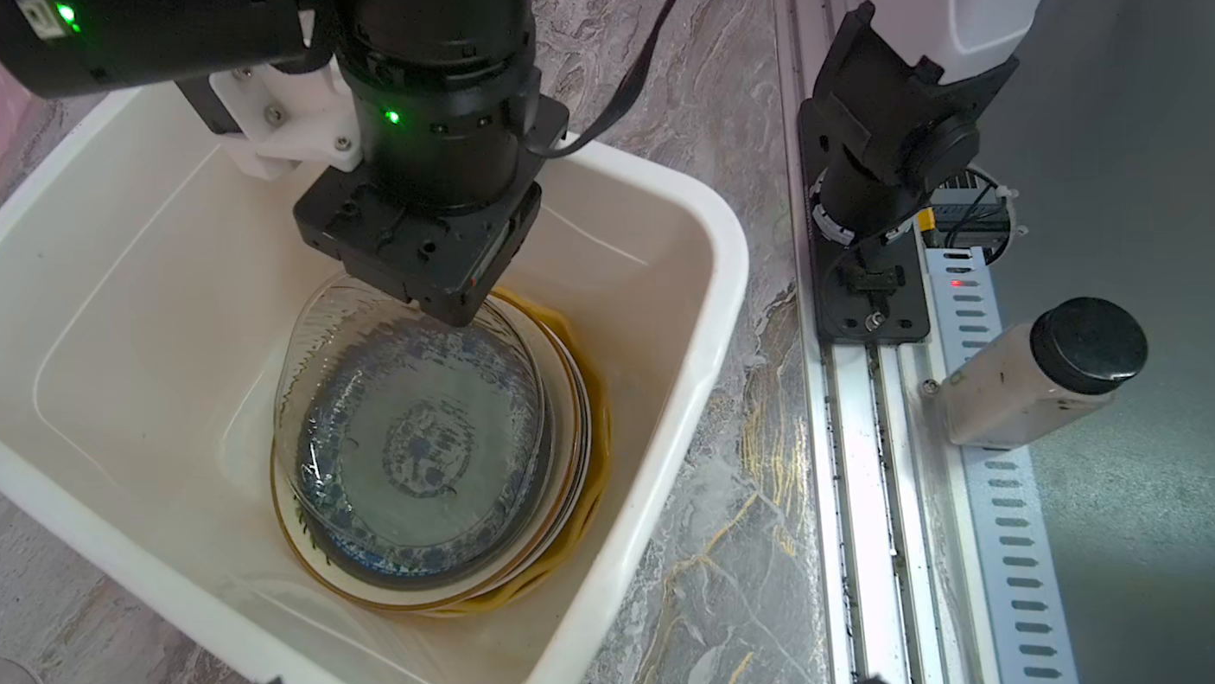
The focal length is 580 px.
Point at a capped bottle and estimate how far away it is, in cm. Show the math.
Pixel: (1037, 383)
Edges: (1013, 326), (1064, 426)
Size in pixels = sqrt((1064 - 1013)^2 + (426 - 326)^2) = 112 px
True size ≈ 5.6 cm
Distance from the camera = focal length * true size / size in pixels = 580 * 5.6 / 112 = 29.0 cm
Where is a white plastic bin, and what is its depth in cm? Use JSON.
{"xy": [722, 232], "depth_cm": 23.2}
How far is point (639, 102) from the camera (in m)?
0.496
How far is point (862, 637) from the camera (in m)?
0.336
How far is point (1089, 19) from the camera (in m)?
0.479
